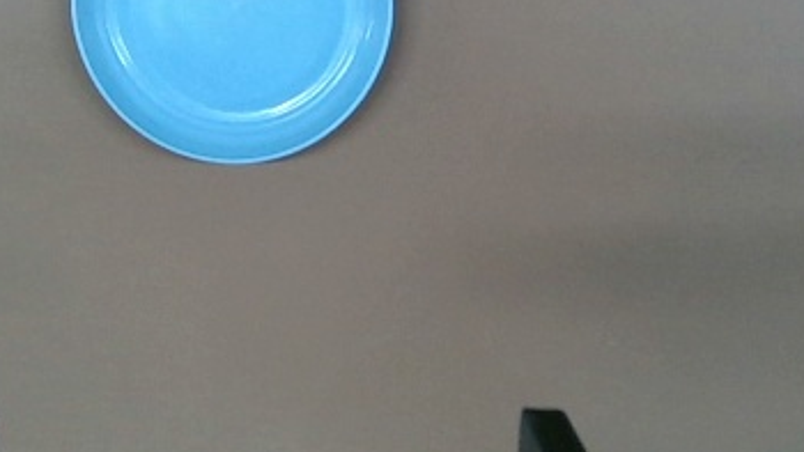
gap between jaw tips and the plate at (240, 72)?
41.9 centimetres
